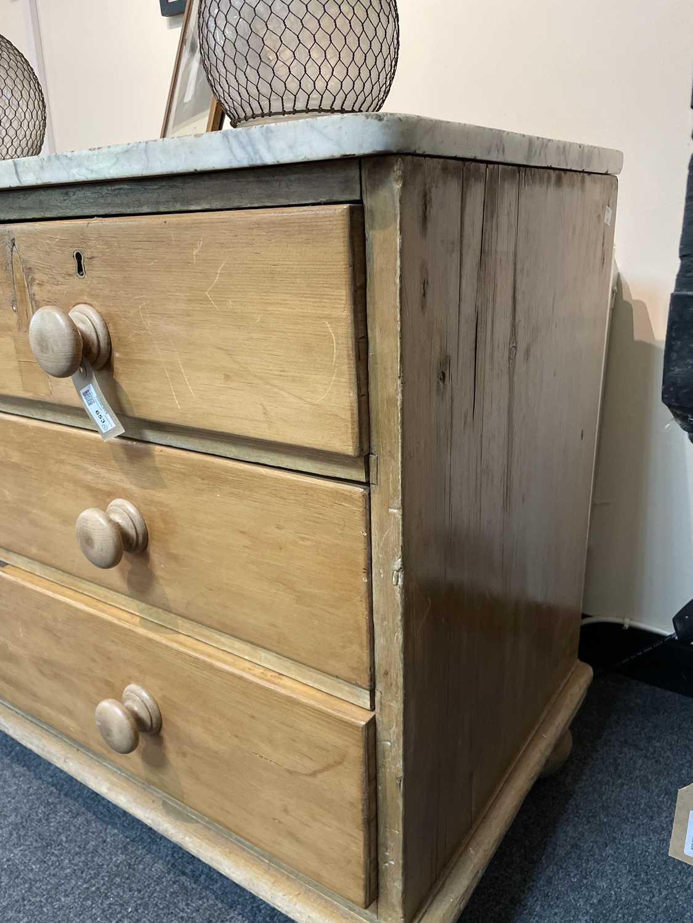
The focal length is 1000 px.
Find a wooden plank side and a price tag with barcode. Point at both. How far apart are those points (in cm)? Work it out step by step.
Wooden plank side: at (429, 513), depth ≈ 83.1 cm
Price tag with barcode: at (96, 402), depth ≈ 90.7 cm
Difference in the image plane ≈ 31.1 cm
Depth difference = 90.7 - 83.1 = 7.6 cm
Straight-line distance = √(difference in the image plane² + depth difference²) = √(31.1² + 7.6²) = 32.0 cm
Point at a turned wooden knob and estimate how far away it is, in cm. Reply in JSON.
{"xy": [68, 339], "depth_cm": 85.9}
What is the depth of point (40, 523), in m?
1.069
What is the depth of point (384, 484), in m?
0.792
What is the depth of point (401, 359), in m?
0.755
